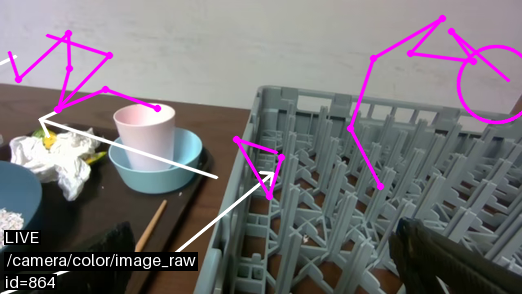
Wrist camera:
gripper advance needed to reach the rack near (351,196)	12.8 centimetres.
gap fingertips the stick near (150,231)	23.2 centimetres.
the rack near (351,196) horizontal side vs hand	Right.
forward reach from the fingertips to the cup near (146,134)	22.1 centimetres.
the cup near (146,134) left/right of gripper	Left.
